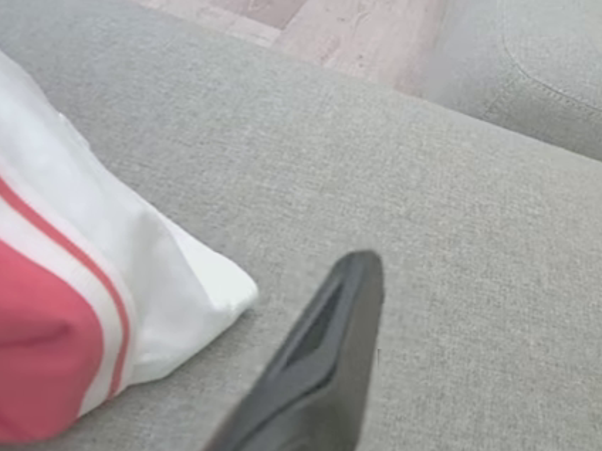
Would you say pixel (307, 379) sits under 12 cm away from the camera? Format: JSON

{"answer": true}

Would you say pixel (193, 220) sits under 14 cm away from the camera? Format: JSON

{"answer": false}

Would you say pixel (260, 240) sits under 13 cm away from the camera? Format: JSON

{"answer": false}

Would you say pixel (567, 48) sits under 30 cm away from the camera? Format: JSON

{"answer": false}

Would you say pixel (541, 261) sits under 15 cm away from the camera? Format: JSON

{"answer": false}

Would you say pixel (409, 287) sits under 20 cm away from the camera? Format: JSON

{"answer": false}

